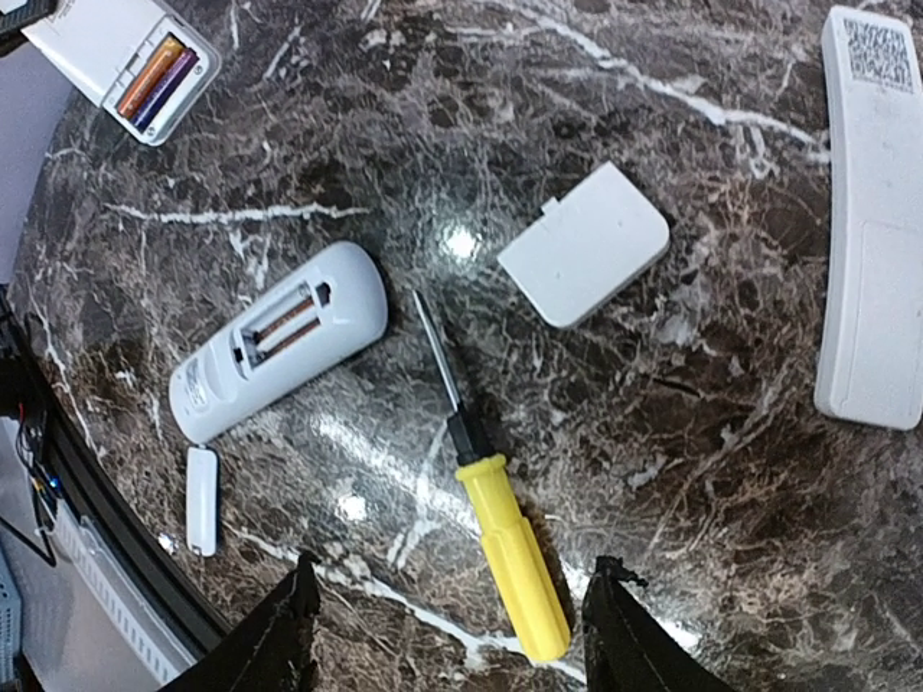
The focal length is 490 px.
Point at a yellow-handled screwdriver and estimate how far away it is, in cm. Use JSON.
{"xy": [508, 539], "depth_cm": 16.0}
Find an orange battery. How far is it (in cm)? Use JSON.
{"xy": [170, 49], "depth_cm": 15.7}
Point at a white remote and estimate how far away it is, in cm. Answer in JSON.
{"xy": [870, 374], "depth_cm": 11.0}
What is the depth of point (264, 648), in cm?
6.4
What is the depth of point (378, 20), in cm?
21.9
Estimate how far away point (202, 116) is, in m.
0.28
